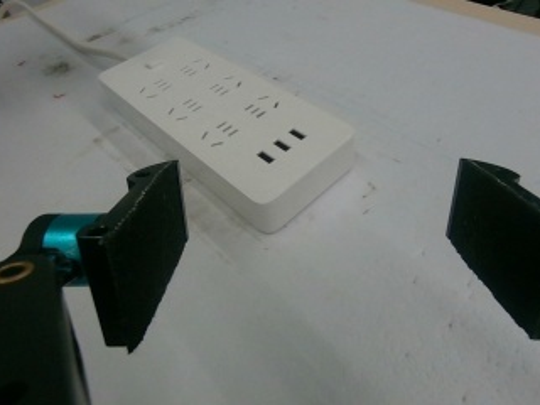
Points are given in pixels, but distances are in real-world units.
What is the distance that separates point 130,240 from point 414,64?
322 millimetres

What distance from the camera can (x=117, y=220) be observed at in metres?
0.079

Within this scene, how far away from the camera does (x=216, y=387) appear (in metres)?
0.175

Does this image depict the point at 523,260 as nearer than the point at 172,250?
Yes

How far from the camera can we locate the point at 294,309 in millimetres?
195

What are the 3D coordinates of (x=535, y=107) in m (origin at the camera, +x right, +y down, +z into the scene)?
(0.206, -0.074, 0.272)

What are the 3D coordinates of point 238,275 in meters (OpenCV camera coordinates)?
(-0.018, 0.042, 0.212)

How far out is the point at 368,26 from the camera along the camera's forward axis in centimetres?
38.0

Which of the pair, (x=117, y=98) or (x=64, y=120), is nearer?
(x=117, y=98)

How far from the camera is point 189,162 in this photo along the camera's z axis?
10.02 inches

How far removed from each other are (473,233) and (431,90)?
0.787ft

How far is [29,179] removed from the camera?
0.286m

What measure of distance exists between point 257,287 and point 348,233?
6.3 centimetres

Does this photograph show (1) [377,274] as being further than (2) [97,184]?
No

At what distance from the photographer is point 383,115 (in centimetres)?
28.6

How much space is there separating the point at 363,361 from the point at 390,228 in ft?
0.266

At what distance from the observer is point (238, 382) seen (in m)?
0.175
